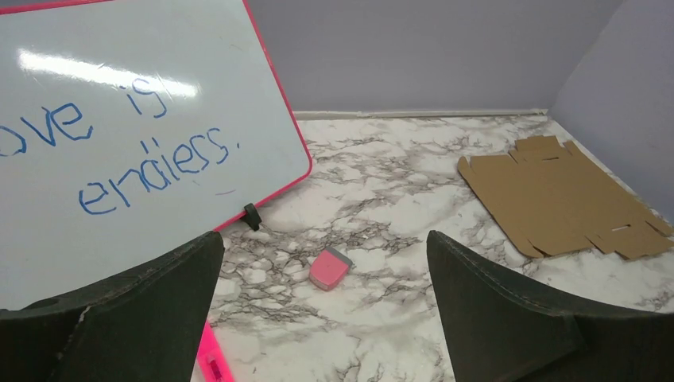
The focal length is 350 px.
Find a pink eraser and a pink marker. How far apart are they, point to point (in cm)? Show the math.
Pink eraser: pixel (331, 266), depth ≈ 45.9 cm
Pink marker: pixel (211, 361), depth ≈ 36.2 cm
Offset in the image plane ≈ 14.9 cm
Depth offset = 45.9 − 36.2 = 9.7 cm
Distance = √(offset in the image plane² + depth offset²) = √(14.9² + 9.7²) = 17.8 cm
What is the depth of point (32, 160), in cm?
33.9
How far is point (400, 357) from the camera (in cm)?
41.3
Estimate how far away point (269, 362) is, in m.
0.39
